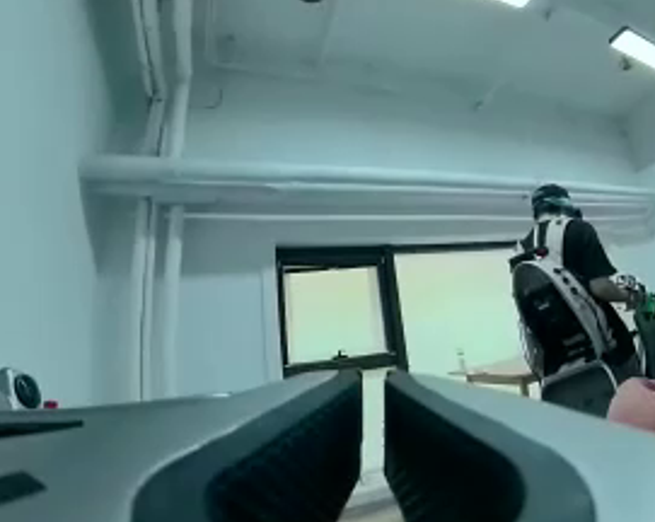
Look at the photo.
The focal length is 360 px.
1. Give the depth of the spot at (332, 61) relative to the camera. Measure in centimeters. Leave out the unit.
272
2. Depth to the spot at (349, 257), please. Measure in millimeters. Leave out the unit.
2824
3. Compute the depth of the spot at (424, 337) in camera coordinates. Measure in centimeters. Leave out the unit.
280
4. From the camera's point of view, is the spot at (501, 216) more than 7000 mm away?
No.
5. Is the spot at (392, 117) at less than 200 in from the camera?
Yes.
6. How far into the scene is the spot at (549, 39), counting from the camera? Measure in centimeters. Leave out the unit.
242
